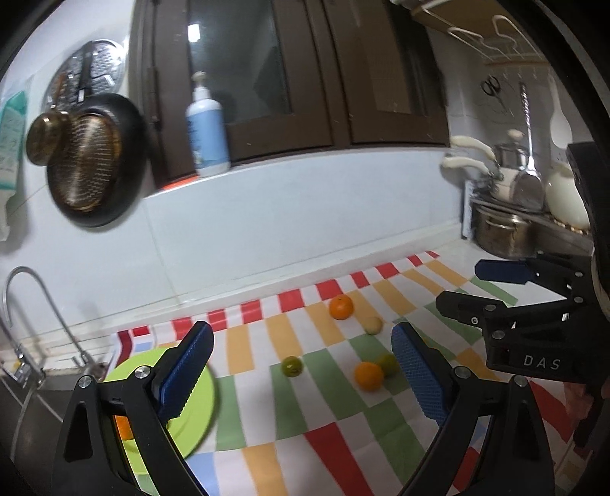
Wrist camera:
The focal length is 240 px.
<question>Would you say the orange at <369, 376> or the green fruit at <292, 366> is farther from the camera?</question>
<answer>green fruit</answer>
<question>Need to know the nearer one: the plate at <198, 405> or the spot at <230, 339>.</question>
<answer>plate at <198, 405></answer>
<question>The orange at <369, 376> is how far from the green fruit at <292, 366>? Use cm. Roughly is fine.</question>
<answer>10</answer>
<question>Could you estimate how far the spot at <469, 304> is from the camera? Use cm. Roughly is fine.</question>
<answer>11</answer>
